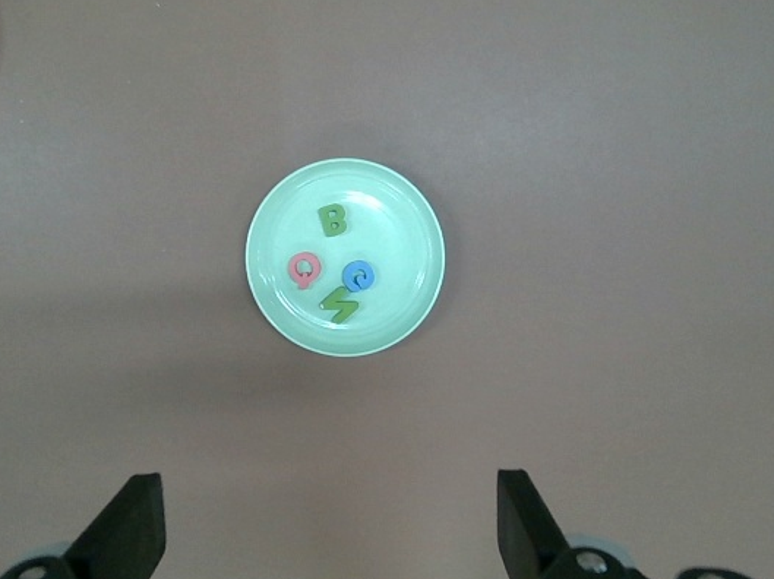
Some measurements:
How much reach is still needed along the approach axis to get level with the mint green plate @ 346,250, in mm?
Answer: 428 millimetres
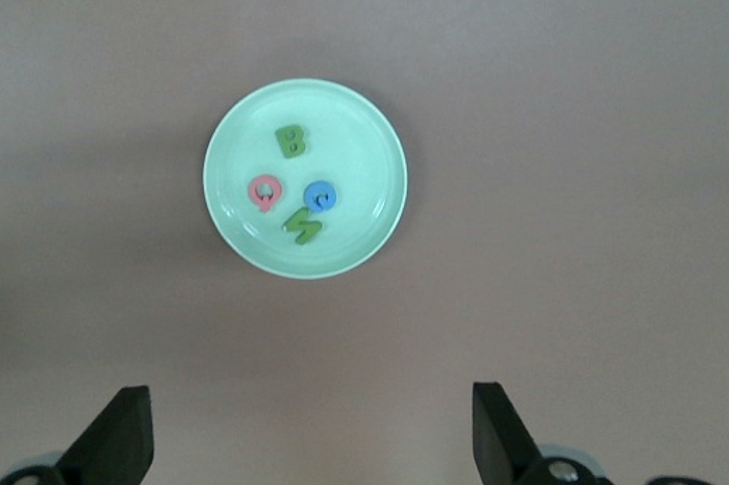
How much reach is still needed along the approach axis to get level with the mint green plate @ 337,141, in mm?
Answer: 391 millimetres
